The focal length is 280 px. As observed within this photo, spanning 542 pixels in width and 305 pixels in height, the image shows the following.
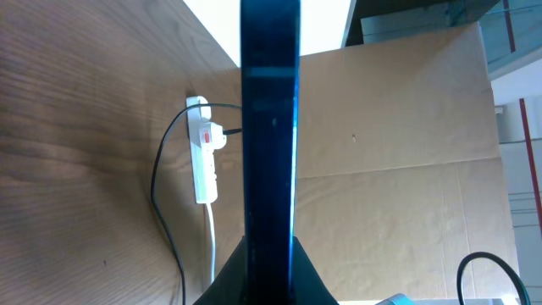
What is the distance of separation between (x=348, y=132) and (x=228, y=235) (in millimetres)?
516

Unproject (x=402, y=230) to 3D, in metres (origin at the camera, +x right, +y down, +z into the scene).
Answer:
(0.417, 0.251, 0.883)

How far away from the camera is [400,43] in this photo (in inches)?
35.58

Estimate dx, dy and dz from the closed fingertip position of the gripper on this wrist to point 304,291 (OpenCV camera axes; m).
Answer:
(0.008, -0.004, -0.036)

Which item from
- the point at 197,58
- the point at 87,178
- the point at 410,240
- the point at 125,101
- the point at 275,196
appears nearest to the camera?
the point at 275,196

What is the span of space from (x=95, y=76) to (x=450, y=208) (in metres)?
0.972

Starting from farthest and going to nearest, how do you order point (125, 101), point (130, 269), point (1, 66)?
1. point (125, 101)
2. point (130, 269)
3. point (1, 66)

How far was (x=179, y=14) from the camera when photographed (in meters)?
0.547

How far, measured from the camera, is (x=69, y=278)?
247mm

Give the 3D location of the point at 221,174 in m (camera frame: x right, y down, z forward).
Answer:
(-0.130, 0.055, 0.692)

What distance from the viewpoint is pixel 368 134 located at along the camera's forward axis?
2.993 ft

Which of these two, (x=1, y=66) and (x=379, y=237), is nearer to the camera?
(x=1, y=66)

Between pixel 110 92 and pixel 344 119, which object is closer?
pixel 110 92

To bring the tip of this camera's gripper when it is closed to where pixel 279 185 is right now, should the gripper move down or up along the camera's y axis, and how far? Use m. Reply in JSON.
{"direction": "up", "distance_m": 0.027}

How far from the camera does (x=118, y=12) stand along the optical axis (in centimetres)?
35.8

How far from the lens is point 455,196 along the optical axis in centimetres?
85.6

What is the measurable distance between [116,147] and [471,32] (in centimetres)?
104.4

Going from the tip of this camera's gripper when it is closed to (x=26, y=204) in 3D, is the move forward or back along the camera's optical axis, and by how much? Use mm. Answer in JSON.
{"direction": "forward", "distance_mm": 123}

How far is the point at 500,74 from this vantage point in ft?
5.654

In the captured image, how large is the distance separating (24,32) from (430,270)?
1059 millimetres

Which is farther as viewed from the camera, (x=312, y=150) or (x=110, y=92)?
(x=312, y=150)

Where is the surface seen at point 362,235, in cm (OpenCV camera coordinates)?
(29.5, 27.0, 90.5)

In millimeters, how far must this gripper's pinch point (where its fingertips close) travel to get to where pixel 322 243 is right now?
889

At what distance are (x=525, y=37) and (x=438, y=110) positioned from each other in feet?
11.062

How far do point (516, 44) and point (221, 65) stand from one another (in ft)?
12.472

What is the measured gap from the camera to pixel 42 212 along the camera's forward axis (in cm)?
23.0

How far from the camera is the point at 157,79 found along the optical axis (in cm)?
43.7
